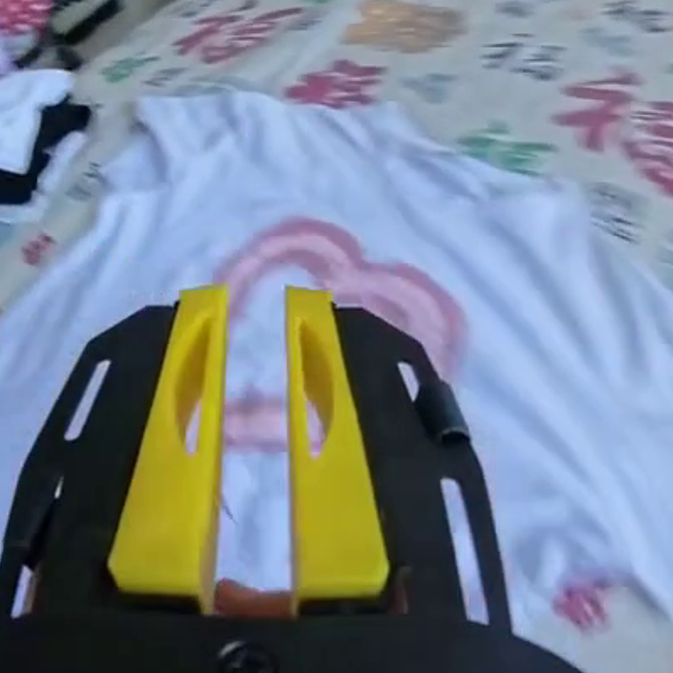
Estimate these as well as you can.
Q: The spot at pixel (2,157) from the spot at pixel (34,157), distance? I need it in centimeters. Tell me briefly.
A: Best guess: 6.2 cm.
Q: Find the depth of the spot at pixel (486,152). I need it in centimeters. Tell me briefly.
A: Estimated at 50.9 cm.
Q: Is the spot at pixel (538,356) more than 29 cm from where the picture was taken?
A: Yes
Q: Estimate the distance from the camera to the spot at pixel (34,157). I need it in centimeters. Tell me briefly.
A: Around 54.8 cm.
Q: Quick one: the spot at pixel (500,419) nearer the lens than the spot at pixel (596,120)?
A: Yes
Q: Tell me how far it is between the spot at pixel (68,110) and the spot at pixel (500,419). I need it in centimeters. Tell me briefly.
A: Roughly 69.6 cm.
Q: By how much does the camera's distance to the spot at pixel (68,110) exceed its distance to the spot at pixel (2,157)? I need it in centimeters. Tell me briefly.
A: Around 9.3 cm deeper.
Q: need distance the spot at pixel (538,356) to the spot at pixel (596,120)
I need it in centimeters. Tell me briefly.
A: That's roughly 33.4 cm.
